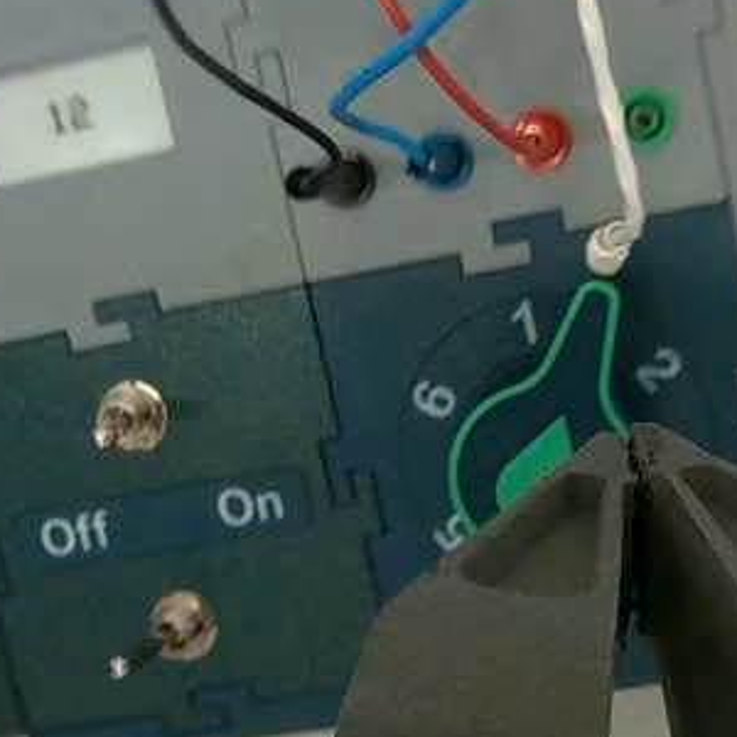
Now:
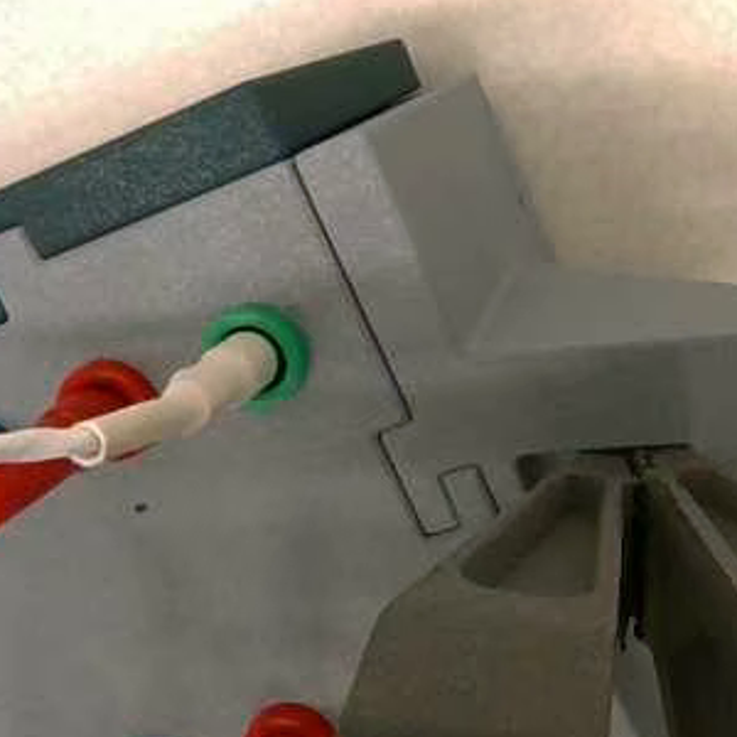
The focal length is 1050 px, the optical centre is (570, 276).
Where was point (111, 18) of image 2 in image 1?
out of view
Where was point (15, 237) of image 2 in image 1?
out of view
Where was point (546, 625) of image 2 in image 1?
on the gripper
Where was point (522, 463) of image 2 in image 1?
out of view
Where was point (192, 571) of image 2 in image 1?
[510, 3]
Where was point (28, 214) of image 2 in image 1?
out of view
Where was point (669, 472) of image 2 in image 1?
on the gripper
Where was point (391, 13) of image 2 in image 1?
out of view
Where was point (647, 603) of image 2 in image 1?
on the gripper
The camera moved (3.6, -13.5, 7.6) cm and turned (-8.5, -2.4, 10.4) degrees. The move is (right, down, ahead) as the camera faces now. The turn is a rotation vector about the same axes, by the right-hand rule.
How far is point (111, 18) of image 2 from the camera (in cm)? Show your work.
Match in image 1: out of view, so can't triangulate
Estimated depth ~ 21.5 cm
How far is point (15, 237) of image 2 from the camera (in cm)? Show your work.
Match in image 1: out of view, so can't triangulate
Estimated depth ~ 13.8 cm
